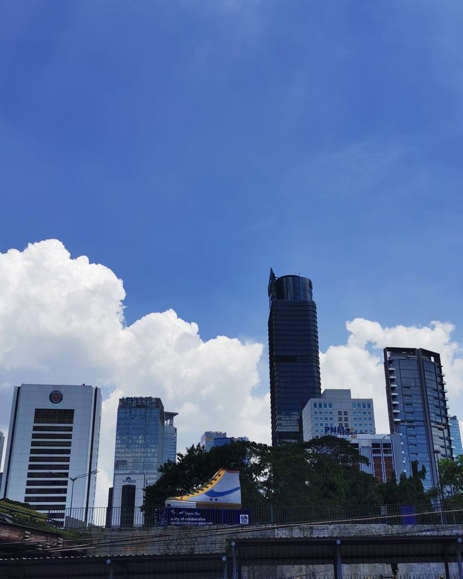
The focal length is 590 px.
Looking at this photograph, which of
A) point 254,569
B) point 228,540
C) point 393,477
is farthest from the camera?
point 393,477

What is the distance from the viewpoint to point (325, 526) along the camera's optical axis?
37.3 m

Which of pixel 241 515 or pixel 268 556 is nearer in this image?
pixel 268 556

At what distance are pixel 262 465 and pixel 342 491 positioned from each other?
10.1 metres

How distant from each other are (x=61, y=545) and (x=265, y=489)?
40577 mm

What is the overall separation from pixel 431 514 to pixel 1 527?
27751mm

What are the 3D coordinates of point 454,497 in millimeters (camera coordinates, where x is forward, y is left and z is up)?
(50969, -19319, -18023)

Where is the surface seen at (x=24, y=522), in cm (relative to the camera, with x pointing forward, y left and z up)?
(3300, 1159, -1303)

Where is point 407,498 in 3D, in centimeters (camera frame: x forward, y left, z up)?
(6419, -1916, -2282)

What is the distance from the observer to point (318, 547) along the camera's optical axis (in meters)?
26.6

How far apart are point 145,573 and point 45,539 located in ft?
25.2

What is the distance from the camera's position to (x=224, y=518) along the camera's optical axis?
38.1 meters

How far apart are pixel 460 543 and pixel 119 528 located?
20482 millimetres

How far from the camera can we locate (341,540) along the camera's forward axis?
24875 millimetres

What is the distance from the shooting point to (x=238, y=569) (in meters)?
26.3

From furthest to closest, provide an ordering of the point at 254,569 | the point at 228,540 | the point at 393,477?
the point at 393,477, the point at 254,569, the point at 228,540

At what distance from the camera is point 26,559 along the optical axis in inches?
1003

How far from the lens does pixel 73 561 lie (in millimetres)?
25188

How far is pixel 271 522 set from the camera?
37.6 meters

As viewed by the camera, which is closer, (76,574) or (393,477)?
(76,574)

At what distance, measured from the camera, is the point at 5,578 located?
27312 millimetres

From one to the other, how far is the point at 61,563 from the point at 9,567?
2.89m

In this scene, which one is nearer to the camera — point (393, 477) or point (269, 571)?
point (269, 571)
